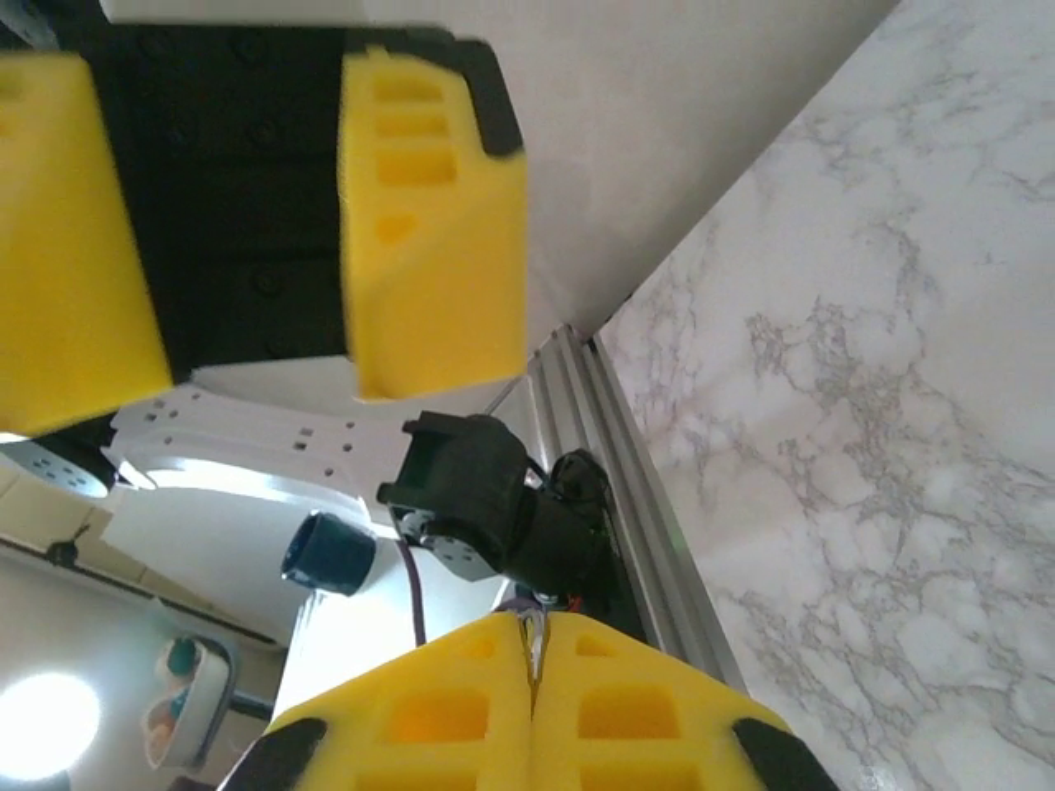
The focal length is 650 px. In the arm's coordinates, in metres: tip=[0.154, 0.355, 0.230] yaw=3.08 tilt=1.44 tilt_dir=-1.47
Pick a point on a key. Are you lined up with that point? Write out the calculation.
Key: pixel (531, 633)
Going straight down, the gripper lands at: (531, 651)
Offset right in the image ~ 0.007 m
Offset up in the image ~ -0.005 m (as if seen from straight overhead; perspective puts the point's pixel above the landing spot)
Image right, in the arm's axes = (cos(yaw), sin(yaw)) = (cos(3.08), sin(3.08)) = (-0.998, 0.062)
Image up, in the arm's axes = (-sin(yaw), cos(yaw)) = (-0.062, -0.998)
Move = offset right * image right + offset up * image up = 0.007 * (-0.998, 0.062) + (-0.005) * (-0.062, -0.998) = (-0.007, 0.005) m
New position = tip + move = (0.154, 0.355) + (-0.007, 0.005) = (0.147, 0.360) m
Distance to move = sqrt((-0.007)**2 + 0.005**2) = 0.009 m
Lined up (within 0.02 m)? 0.009 < 0.02, so yes
